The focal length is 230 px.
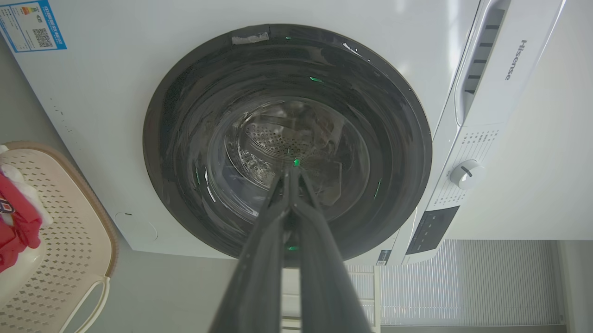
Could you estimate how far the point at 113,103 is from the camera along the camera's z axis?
1.277ft

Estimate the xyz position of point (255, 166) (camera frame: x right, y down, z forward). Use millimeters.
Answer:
(-85, 14, 494)

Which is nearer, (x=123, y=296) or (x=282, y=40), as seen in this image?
(x=282, y=40)

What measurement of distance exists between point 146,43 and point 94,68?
114 mm

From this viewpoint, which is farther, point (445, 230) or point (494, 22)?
point (445, 230)

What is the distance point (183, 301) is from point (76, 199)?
77.6 centimetres

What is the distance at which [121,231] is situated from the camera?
598mm

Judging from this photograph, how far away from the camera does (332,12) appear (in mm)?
291

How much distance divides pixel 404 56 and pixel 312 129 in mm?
190

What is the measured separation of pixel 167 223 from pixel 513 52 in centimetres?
75.3

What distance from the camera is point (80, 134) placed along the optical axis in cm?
43.2

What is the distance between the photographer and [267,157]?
0.48 m

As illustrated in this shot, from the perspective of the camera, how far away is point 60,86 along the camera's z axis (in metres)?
0.38

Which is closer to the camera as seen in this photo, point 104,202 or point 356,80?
point 356,80

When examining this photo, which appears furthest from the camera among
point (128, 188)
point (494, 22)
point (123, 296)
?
point (123, 296)

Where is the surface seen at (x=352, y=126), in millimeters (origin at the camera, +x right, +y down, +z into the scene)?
(97, -56, 381)

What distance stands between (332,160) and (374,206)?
124mm

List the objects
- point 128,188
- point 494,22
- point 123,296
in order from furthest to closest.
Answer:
point 123,296 > point 128,188 > point 494,22

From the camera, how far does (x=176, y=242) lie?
605mm

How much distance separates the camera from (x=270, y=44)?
295mm

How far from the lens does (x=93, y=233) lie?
16.57 inches

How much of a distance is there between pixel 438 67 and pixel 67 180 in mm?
608

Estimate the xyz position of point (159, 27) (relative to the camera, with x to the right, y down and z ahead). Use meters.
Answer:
(-0.194, -0.190, 0.317)
